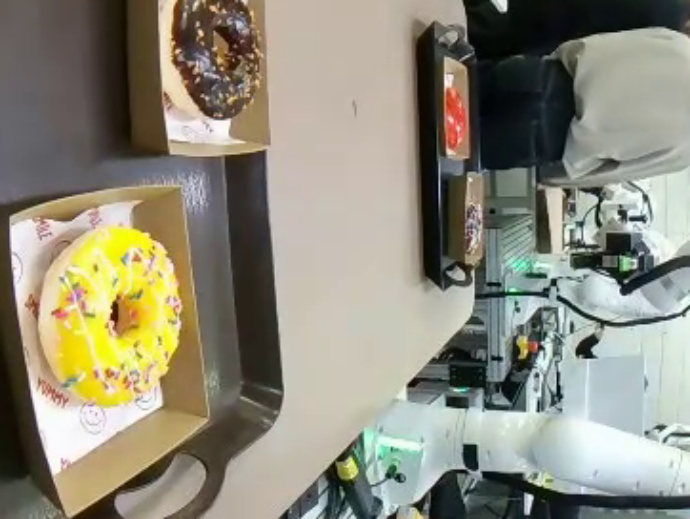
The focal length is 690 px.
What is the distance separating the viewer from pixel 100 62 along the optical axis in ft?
1.216

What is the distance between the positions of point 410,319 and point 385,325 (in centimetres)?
10.2

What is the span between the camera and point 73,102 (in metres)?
0.354

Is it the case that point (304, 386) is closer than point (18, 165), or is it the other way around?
point (18, 165)

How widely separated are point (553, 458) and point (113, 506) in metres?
0.874

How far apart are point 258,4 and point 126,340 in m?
0.264

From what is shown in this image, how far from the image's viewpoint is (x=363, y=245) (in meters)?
0.754

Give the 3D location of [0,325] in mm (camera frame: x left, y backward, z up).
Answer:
(163, -297, -26)

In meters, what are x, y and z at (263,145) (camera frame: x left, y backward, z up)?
(0.059, -0.493, 0.082)

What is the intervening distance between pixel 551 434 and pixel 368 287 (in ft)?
1.744

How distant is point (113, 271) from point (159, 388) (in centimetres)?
10.5

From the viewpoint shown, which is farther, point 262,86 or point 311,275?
point 311,275

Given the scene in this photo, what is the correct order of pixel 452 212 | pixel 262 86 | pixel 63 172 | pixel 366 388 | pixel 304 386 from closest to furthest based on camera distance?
pixel 63 172 < pixel 262 86 < pixel 304 386 < pixel 366 388 < pixel 452 212

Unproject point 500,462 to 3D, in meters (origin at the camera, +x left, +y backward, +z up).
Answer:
(-0.266, -1.135, -0.350)

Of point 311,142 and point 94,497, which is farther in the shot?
point 311,142

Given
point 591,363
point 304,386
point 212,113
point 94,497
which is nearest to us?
point 94,497

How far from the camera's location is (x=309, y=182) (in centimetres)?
63.3

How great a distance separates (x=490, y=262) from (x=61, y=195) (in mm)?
2499

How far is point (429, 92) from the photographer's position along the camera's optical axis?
0.929 metres

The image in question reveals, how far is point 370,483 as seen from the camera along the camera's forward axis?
1.104 metres

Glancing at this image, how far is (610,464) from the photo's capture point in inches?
40.30

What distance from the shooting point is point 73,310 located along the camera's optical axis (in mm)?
308

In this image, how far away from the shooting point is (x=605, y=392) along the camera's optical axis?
284.3cm
